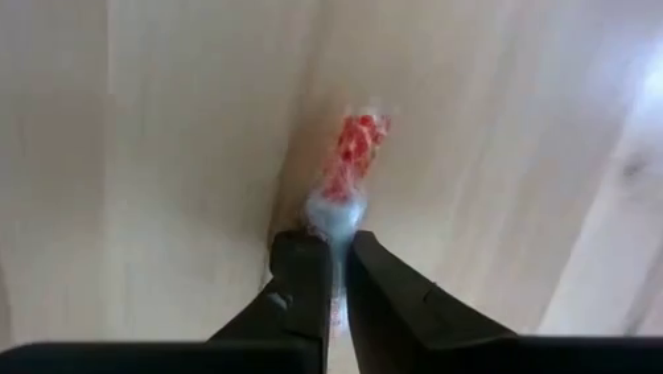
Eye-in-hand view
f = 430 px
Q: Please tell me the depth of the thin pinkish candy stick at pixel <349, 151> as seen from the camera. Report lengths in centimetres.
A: Looks like 10.4 cm.
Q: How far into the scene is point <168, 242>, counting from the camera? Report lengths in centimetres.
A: About 10.3 cm from the camera.
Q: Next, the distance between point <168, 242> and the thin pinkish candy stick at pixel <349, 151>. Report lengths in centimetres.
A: About 4.9 cm, straight-line.
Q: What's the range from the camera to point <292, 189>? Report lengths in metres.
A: Roughly 0.106 m from the viewpoint.
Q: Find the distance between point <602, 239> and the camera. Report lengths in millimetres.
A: Roughly 137 mm from the viewpoint.
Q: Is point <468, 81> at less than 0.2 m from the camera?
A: yes
